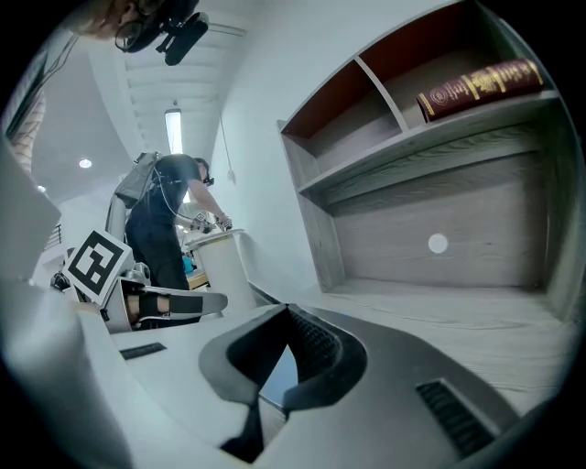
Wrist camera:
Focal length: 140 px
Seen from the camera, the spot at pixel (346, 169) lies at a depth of 10.7 inches.
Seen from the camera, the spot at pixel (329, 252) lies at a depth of 17.7 inches.
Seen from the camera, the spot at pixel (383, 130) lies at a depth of 10.5 inches.
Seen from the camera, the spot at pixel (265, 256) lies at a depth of 41.8 inches.
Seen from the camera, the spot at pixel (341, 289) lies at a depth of 16.1 inches.
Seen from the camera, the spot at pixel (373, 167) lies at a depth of 11.5 inches.
